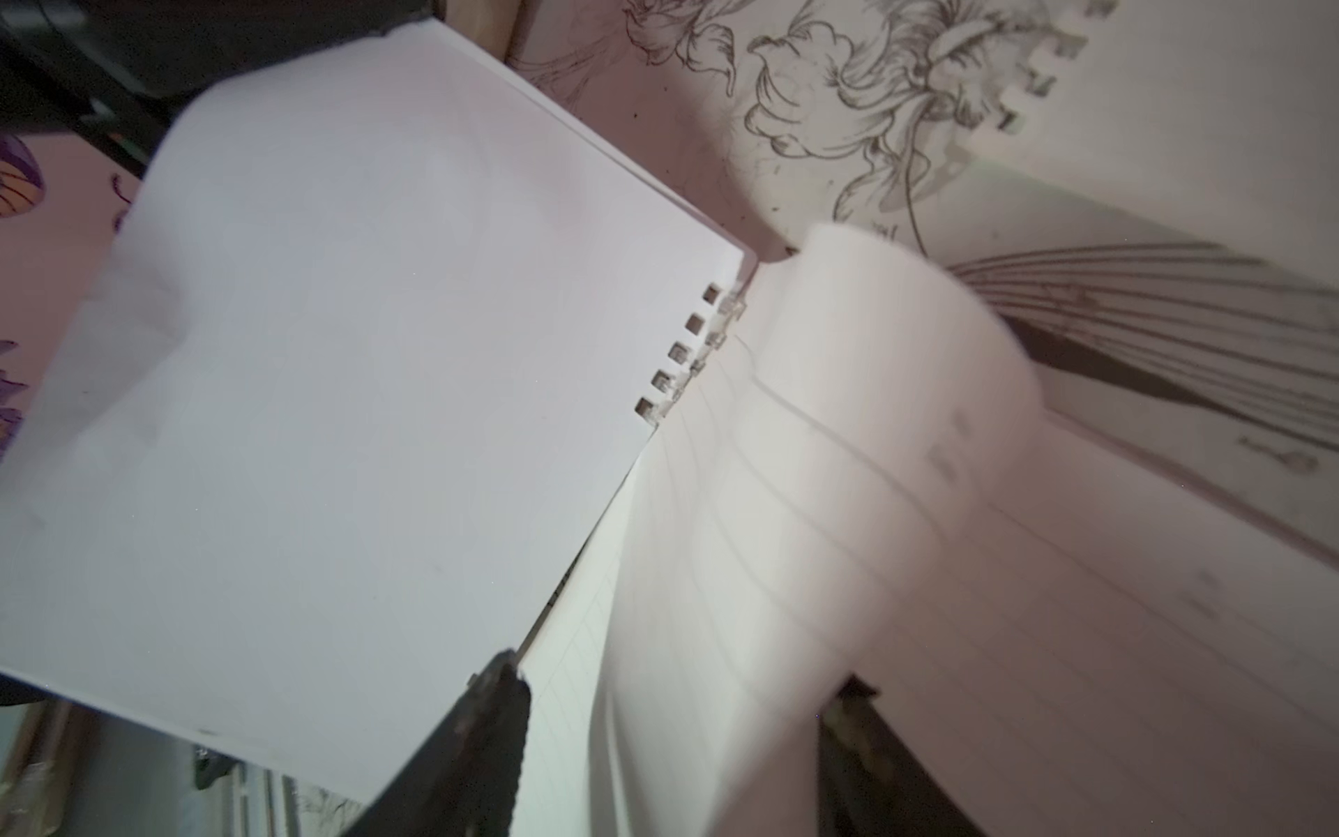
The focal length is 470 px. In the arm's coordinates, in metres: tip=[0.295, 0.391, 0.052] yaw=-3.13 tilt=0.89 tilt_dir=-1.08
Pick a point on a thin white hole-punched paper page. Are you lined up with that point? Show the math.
Thin white hole-punched paper page: pixel (328, 446)
Where the gripper would land if lowered straight down: (734, 650)
Gap right in the image ≈ -0.098 m
Gap up in the image ≈ 0.050 m
Image right, in the arm's axes = (cos(yaw), sin(yaw)) = (cos(-3.13), sin(-3.13)) = (-1.000, -0.012)
Image up, in the arm's axes = (-sin(yaw), cos(yaw)) = (0.012, -1.000)
Move = gap right * image right + gap up * image up = -0.098 * (-1.000, -0.012) + 0.050 * (0.012, -1.000) = (0.099, -0.049) m
Goal = tip + move = (0.295, 0.391) + (0.099, -0.049) = (0.394, 0.342) m
Length of the move = sqrt(0.099^2 + (-0.049)^2) = 0.110 m
Lined up (within 0.02 m)? 0.110 >= 0.02, so no
